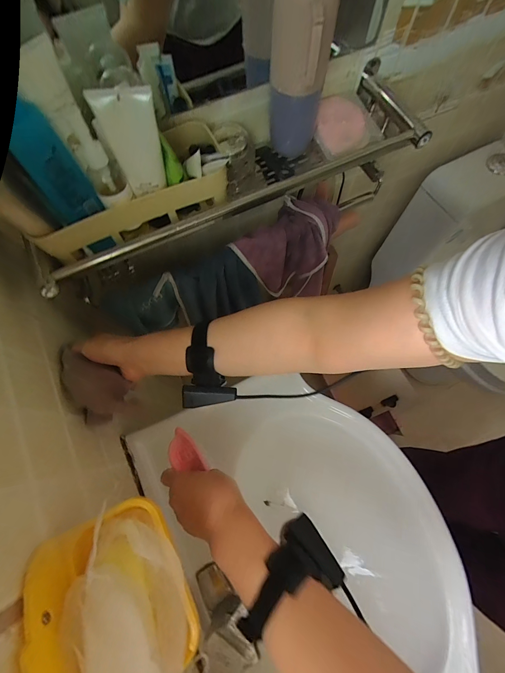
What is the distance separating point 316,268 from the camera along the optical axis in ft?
1.811

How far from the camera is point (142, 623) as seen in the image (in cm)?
23.6

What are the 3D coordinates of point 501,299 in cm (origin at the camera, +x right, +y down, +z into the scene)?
(15.9, -2.4, 18.6)

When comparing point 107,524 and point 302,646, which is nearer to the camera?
point 302,646

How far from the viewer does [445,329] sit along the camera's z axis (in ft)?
0.713

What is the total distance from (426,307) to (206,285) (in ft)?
1.295

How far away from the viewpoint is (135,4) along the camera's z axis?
48.5cm

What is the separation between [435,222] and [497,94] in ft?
1.015

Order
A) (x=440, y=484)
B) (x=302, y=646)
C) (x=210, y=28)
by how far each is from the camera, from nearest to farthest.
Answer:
(x=302, y=646)
(x=440, y=484)
(x=210, y=28)

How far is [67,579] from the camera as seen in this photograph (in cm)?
24.8

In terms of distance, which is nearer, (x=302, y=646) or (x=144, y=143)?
(x=302, y=646)

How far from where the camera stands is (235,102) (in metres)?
0.406

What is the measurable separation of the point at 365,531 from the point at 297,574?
0.963ft

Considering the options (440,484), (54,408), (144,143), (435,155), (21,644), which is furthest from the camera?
(435,155)

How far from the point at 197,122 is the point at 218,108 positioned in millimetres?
43

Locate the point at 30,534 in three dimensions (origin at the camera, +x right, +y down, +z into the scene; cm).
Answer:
(-18.7, 16.7, 24.5)

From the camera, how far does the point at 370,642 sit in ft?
0.776

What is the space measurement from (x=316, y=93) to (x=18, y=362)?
0.476 metres

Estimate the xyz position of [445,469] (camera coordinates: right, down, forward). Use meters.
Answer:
(0.412, 0.284, 0.619)

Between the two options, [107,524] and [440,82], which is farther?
[440,82]

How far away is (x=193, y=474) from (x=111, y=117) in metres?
0.409

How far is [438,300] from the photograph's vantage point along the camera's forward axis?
219mm

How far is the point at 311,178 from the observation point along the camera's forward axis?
40.5 centimetres
